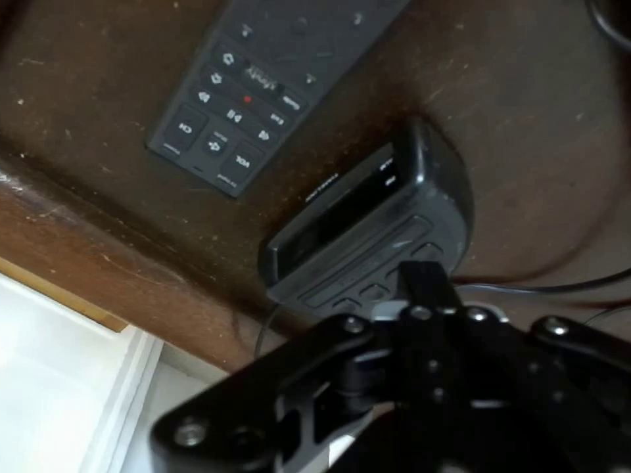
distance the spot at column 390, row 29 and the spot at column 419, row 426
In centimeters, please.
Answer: 14.3 cm
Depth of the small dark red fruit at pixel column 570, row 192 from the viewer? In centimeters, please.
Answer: I don't see any small dark red fruit in this image.
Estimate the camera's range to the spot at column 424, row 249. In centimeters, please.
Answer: 18.9 cm
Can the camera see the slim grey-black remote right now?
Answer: yes
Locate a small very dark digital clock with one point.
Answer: column 359, row 229
